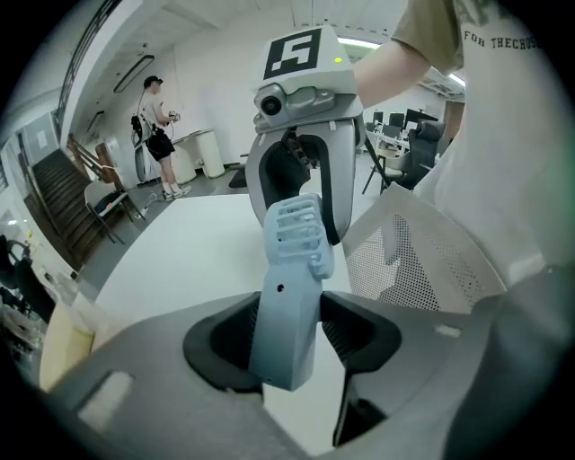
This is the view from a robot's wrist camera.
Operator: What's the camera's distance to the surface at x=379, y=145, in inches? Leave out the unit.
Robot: 104.1
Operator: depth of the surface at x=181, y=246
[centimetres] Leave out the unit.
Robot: 27.1
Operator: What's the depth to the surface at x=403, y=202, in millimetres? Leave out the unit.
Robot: 167
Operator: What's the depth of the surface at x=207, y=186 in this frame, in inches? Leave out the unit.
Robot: 70.1
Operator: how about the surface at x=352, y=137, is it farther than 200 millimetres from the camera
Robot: No
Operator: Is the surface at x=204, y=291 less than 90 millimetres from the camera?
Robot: No
